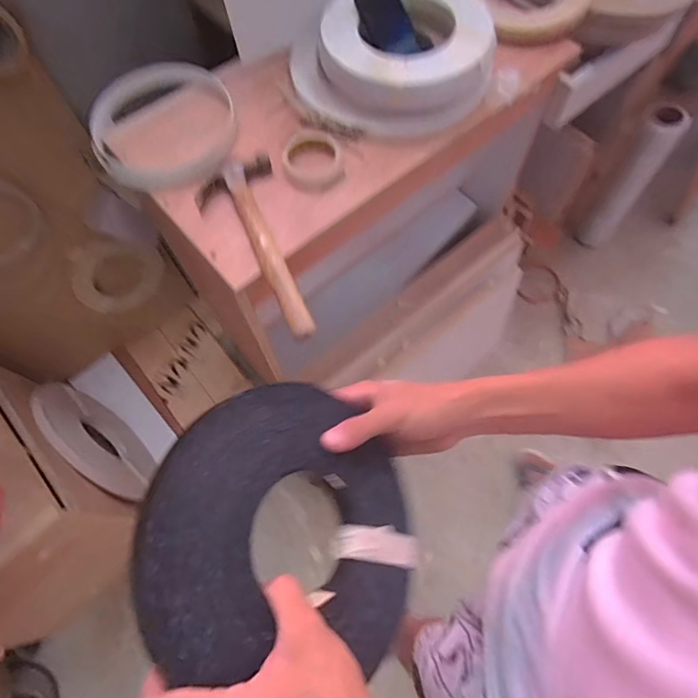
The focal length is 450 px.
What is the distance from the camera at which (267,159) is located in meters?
0.722

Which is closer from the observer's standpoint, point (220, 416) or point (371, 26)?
point (220, 416)

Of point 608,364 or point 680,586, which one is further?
point 608,364

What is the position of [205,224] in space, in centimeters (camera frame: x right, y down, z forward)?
(-22.4, -19.5, 70.6)

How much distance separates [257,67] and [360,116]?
236 millimetres

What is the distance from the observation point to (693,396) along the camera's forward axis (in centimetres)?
36.4

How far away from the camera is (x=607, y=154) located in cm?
141.4

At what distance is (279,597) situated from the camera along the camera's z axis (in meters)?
0.294

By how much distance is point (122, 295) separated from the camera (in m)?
1.419

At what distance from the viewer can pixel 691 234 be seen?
1649mm

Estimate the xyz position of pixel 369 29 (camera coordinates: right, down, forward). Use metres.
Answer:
(0.036, -0.548, 0.776)

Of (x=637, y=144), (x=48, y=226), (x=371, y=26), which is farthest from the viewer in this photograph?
(x=637, y=144)

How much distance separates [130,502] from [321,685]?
3.250 ft

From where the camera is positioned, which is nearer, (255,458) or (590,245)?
(255,458)

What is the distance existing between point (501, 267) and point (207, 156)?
2.658 ft

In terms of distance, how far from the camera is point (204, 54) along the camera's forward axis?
3.403ft

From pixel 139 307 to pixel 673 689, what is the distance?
157.0 centimetres

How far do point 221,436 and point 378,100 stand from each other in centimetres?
62.2

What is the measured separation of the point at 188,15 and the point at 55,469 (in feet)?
3.320

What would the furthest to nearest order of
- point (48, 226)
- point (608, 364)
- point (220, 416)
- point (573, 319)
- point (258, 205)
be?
point (573, 319)
point (48, 226)
point (258, 205)
point (608, 364)
point (220, 416)

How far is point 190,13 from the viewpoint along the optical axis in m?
0.967

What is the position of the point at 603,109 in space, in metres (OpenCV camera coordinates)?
(0.706, -0.664, 1.249)

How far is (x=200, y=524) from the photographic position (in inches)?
11.17
